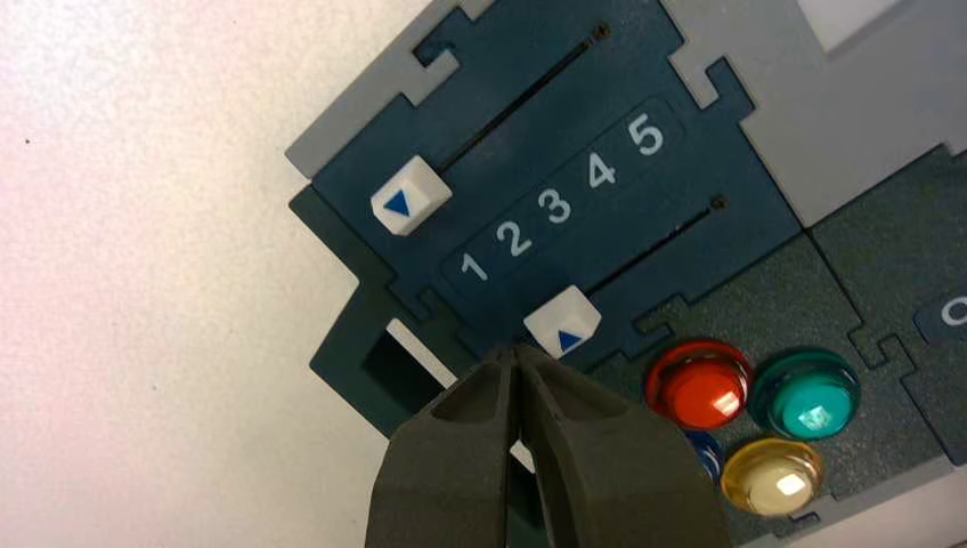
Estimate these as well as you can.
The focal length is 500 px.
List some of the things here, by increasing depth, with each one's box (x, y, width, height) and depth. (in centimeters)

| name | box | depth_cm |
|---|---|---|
| dark blue task board | [292, 0, 675, 505] | 13.1 |
| green button | [749, 350, 111, 90] | 14.7 |
| red button | [645, 339, 106, 90] | 14.8 |
| yellow button | [721, 438, 101, 78] | 16.1 |

